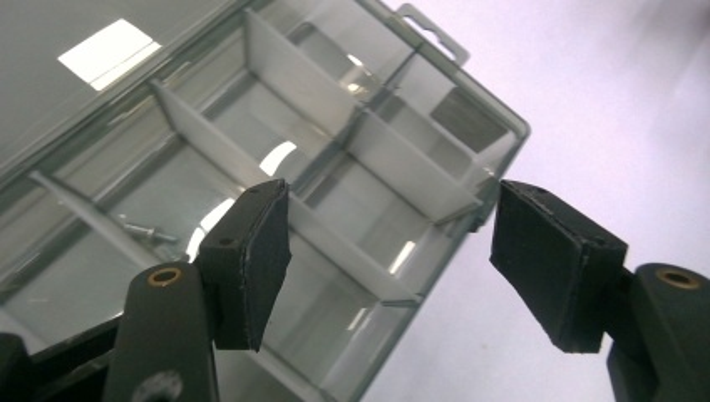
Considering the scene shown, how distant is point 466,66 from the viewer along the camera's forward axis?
227mm

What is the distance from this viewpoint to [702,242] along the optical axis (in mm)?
237

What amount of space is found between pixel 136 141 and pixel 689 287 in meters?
0.191

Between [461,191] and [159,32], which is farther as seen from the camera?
[159,32]

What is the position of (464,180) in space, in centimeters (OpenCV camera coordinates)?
(6.1, -1.2, 20.2)

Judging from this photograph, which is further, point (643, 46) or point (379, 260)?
point (643, 46)

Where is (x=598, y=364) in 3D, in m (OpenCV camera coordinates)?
(0.131, 0.088, 0.194)

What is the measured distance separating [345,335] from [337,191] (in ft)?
0.223

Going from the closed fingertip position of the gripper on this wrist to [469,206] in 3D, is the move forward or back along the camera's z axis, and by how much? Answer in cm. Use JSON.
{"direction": "forward", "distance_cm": 4.5}

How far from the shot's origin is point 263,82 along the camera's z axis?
0.186m

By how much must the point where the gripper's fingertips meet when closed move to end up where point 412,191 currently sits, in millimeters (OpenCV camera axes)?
(18, -7, 65)

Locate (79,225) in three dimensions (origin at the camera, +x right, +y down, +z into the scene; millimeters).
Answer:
(-115, 10, 150)

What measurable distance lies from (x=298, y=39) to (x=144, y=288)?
0.171m

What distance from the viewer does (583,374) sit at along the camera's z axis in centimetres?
19.1

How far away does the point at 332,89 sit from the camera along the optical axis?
154 millimetres

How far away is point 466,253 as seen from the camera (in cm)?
19.2

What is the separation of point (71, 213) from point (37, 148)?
0.032 metres

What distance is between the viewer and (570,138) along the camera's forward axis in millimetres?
231

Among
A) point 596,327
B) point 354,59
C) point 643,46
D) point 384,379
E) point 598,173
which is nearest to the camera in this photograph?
point 596,327

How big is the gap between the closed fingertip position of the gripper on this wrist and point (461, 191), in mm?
54

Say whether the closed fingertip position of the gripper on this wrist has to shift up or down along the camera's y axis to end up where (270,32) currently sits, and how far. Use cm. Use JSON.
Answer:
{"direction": "up", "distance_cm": 7.2}

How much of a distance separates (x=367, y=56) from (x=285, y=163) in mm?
83

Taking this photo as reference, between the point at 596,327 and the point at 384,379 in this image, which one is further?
the point at 384,379

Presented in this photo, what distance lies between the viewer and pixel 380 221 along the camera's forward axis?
18.3 centimetres

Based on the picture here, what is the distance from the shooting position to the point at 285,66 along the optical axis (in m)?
0.162

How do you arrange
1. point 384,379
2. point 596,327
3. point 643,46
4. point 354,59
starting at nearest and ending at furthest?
point 596,327 → point 384,379 → point 354,59 → point 643,46

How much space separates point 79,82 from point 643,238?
32.1 cm
